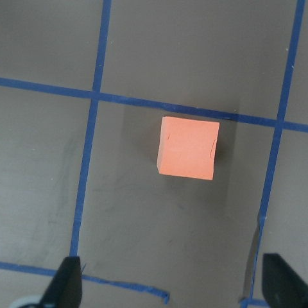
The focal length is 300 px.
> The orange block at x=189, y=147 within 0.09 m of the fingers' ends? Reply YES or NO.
NO
